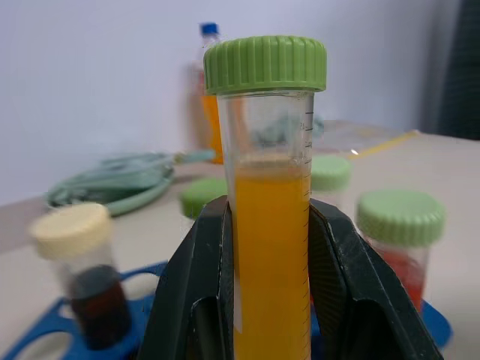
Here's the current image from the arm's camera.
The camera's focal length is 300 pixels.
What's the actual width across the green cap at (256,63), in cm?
About 1.1 centimetres, judging by the image.

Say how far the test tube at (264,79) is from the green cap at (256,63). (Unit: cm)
My estimate is 0.4 centimetres.

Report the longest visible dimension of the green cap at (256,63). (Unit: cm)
3.1 centimetres.

